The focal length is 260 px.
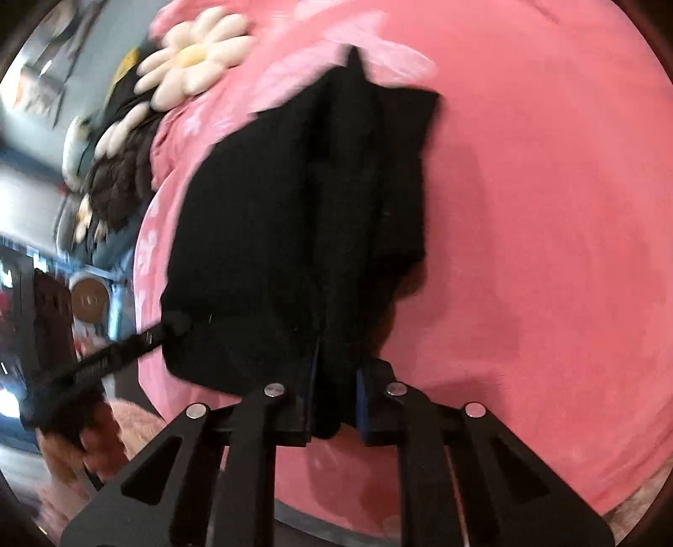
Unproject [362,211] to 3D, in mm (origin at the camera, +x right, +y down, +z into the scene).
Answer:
(12, -28, 112)

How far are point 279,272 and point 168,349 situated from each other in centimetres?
13.4

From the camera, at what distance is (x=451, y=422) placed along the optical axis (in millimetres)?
64

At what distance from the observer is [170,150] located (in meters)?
0.631

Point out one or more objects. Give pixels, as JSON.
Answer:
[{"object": "fluffy beige rug", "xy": [130, 425]}, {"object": "daisy-shaped cushion", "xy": [189, 63]}]

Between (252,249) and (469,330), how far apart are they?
0.124 m

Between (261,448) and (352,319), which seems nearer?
(261,448)

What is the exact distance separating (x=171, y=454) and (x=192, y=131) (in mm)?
795

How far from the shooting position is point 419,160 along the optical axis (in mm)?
136

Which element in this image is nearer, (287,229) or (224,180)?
(287,229)

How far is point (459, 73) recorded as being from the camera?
142 millimetres

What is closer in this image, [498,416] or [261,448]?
[261,448]

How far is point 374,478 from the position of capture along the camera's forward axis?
4.69 inches

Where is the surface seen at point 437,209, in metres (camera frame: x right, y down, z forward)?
(0.058, -0.036, 0.136)

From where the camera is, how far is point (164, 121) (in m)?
0.633

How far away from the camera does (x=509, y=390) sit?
9.7 centimetres

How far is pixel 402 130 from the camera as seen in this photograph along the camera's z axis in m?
0.139

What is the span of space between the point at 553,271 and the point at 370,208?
0.101 m
